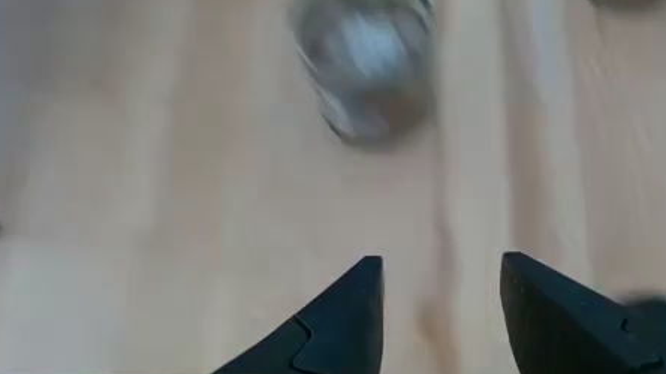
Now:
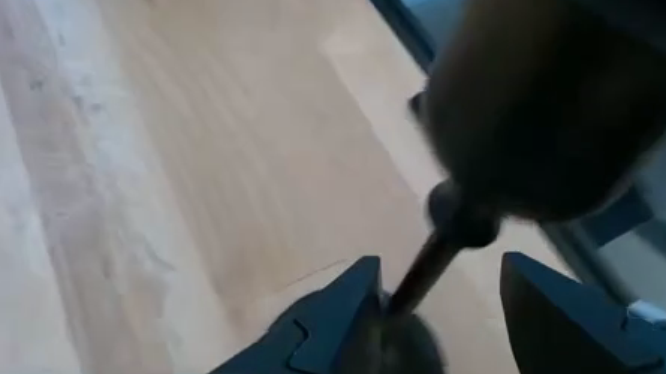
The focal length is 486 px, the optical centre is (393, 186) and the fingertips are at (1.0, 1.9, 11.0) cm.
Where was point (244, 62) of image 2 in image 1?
[652, 105]
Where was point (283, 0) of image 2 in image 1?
out of view
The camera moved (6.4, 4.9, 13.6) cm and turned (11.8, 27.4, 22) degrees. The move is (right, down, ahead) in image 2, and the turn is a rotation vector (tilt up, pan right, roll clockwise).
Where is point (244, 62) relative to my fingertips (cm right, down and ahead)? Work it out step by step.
Match in image 1: (652, 105)
Lens distortion: small
Without the rotation = (652, 105) rotated by (-11.8, -27.4, -22) degrees = (377, 171)
Parallax in x = 377 - 244 = 133 px
Pixels from centre = 377 - 393 = -16 px
Depth = (focal length × move right - pixels from centre × move ahead) / parallax = (486 × 6.4 - (-16) × 13.6) / 133 = (3110.4 - (-217.6)) / 133 = 3328 / 133 = 25.0 cm
Right of the camera = (x - centre x) × depth / focal length = (244 - 393) × 25.0 / 486 = -7.7 cm
Down from the camera = (y - centre y) × depth / focal length = (62 - 186) × 25.0 / 486 = -6.4 cm
Offset = (right, down, depth) - fingertips = (-7.7, -6.4, 25.0) - (1.0, 1.9, 11.0) = (-8.7, -8.3, 14.0) cm
Would closing now pinch that exact spot? no
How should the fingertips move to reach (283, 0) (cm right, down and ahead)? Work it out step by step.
Match in image 1: out of view, so can't triangulate
Estimated depth ≈ 27.1 cm
Right of the camera = (x - centre x) × depth / focal length = (283 - 393) × 27.1 / 486 = -6.1 cm
Down from the camera = (y - centre y) × depth / focal length = (0 - 186) × 27.1 / 486 = -10.4 cm
Offset = (right, down, depth) - fingertips = (-6.1, -10.4, 27.1) - (1.0, 1.9, 11.0) = (-7.1, -12.3, 16.1) cm
Would closing now pinch that exact spot? no
